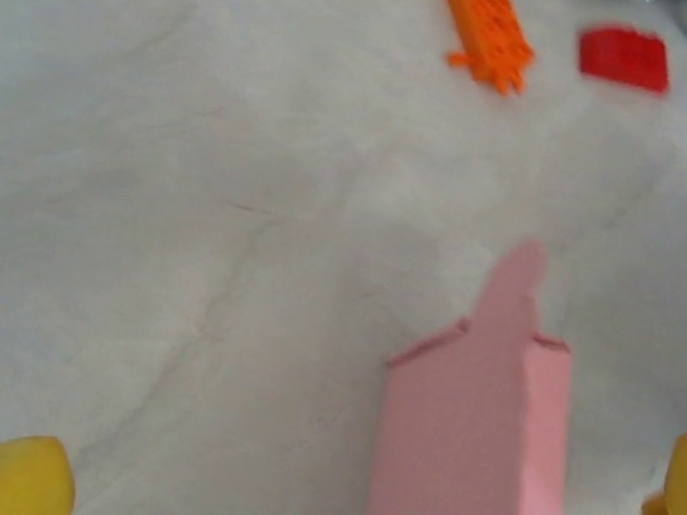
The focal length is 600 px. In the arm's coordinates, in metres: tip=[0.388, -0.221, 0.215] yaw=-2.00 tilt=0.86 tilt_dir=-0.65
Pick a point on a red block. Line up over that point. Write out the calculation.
Red block: pixel (624, 55)
Where the gripper would land: (258, 477)
Error right in the image ≈ 0.216 m
Error up in the image ≈ 0.251 m
Image right, in the arm's axes = (cos(yaw), sin(yaw)) = (cos(-2.00), sin(-2.00)) = (-0.416, -0.909)
Image up, in the arm's axes = (-sin(yaw), cos(yaw)) = (0.909, -0.416)
Move = error right * image right + error up * image up = 0.216 * (-0.416, -0.909) + 0.251 * (0.909, -0.416) = (0.138, -0.301) m
Target = tip + move = (0.388, -0.221) + (0.138, -0.301) = (0.526, -0.522) m
Distance to move = sqrt(0.138^2 + (-0.301)^2) = 0.331 m
Lined up already (within 0.02 m)? 0.331 >= 0.02, so no
